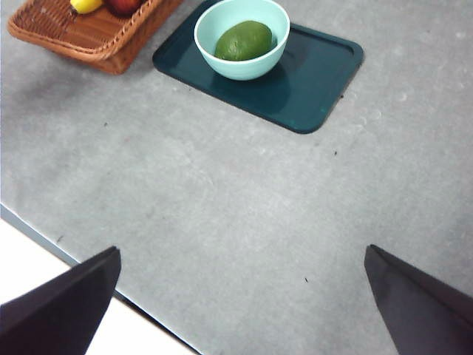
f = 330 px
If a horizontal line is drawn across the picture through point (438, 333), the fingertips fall above it.
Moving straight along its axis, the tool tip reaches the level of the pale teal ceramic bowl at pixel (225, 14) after 39 cm.
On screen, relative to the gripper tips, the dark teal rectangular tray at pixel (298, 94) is higher.
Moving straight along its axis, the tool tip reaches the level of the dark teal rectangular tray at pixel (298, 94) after 34 cm.
